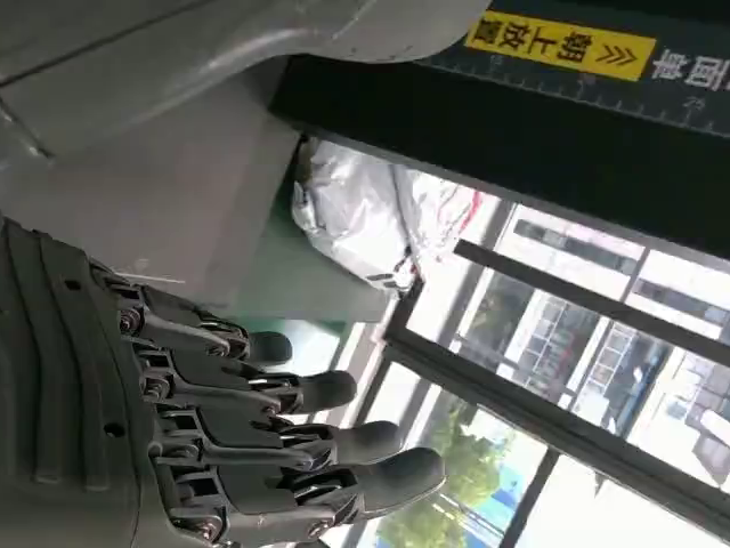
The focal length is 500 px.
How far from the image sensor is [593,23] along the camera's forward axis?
258mm

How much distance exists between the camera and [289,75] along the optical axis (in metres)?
0.334

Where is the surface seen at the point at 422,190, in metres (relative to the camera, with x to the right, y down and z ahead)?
(0.052, -0.077, 0.457)

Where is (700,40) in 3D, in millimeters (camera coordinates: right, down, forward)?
(156, -109, 239)

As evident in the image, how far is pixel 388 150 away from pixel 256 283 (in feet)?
0.611

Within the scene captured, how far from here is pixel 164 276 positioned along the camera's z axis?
1.025ft

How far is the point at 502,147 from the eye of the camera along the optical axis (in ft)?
0.892

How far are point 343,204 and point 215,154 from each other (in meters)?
0.136

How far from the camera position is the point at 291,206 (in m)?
0.417

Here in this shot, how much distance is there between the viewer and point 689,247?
0.234 meters

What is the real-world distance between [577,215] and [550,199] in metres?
0.016

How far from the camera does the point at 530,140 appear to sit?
266mm

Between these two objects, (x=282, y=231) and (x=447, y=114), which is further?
(x=282, y=231)

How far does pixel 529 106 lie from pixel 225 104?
178 mm

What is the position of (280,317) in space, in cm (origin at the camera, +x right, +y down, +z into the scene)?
(-8.6, 4.4, 49.0)

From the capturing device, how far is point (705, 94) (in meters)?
0.236

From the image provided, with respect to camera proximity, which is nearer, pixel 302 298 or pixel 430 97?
pixel 430 97

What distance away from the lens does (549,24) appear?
0.876 ft

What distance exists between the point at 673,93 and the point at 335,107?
0.598 ft

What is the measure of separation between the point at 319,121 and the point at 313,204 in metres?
0.096

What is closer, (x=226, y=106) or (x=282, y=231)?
(x=226, y=106)
